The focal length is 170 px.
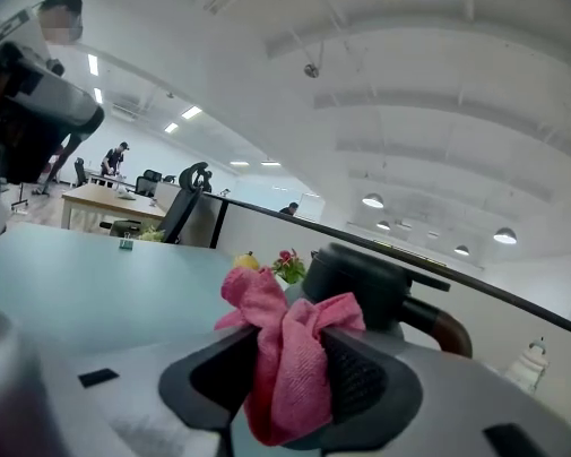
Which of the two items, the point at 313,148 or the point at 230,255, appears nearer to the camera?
the point at 230,255

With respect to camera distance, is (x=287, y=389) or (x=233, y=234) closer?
(x=287, y=389)

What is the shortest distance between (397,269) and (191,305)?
38.0 centimetres

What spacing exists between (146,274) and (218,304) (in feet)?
0.689

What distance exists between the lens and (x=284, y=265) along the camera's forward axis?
469 mm

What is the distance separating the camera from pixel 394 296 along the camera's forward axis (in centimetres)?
10.3

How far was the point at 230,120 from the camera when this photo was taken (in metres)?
2.356

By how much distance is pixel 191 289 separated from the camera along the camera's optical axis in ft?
1.267

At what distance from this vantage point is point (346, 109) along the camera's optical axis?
3.037 metres

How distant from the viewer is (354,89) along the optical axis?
2.501m

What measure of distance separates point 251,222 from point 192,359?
2.228 ft

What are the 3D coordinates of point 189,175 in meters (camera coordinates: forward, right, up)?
(0.801, -0.491, 0.272)

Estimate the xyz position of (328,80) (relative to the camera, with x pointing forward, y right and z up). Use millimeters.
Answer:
(2516, 742, 2683)

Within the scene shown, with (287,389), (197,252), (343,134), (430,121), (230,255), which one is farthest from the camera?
(343,134)

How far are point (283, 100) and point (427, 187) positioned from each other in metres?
4.312

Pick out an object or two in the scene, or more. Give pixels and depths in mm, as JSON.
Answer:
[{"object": "cloth", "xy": [287, 364], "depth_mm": 78}, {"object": "kettle", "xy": [368, 282], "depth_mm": 109}]

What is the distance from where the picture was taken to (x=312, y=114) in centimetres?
333.1

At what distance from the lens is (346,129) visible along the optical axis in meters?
3.630
